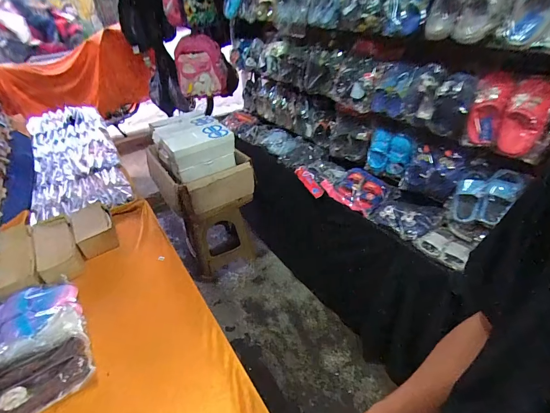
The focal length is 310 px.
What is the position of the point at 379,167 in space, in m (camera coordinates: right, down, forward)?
(0.401, -0.149, 1.191)

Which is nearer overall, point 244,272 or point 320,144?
point 320,144

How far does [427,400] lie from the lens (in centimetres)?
44.5

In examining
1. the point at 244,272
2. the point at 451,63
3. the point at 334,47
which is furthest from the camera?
the point at 244,272

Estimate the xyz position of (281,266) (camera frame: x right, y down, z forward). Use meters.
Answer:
(0.035, 0.350, 1.801)

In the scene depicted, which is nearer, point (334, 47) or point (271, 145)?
point (334, 47)

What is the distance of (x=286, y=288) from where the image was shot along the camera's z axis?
1.730 metres

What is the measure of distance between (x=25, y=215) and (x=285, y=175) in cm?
106.0

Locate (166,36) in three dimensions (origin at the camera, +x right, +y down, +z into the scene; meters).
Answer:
(-0.853, -1.338, 2.438)

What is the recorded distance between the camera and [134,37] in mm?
2435

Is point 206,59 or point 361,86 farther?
point 206,59

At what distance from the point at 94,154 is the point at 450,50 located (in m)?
1.663

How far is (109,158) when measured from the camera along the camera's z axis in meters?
1.609

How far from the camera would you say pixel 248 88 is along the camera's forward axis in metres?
1.881

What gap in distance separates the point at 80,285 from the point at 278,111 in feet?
3.876

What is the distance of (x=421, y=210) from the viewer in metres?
1.049

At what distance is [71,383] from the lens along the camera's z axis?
71.3cm

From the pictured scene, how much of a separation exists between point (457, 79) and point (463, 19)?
13.9cm

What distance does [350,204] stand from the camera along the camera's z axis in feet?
3.840

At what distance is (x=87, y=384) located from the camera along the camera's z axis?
2.364 ft

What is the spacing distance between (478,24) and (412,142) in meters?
0.374

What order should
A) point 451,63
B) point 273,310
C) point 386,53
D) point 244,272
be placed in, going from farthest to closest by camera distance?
1. point 244,272
2. point 273,310
3. point 386,53
4. point 451,63

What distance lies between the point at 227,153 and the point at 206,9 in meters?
1.153
